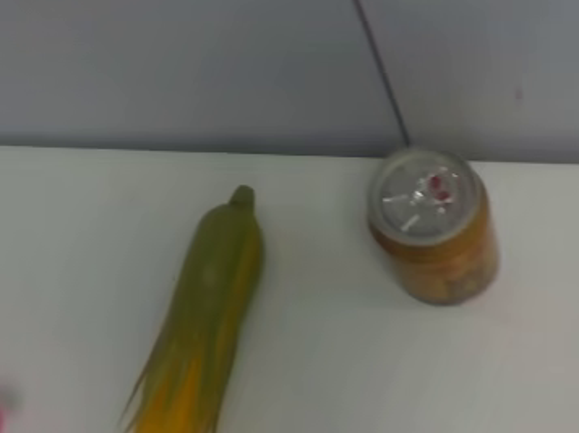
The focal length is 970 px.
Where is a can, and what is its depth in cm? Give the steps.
Pixel: (430, 219)
Opposite edges: (376, 237), (490, 214)
Size in the image = sqrt((490 - 376)**2 + (237 - 214)**2) = 116 px
True size ~ 6.0 cm
Distance = focal length * true size / size in the image = 970 * 6.0 / 116 = 50.2 cm
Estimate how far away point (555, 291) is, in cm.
55.7
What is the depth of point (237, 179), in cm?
66.4
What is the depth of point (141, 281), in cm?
65.6
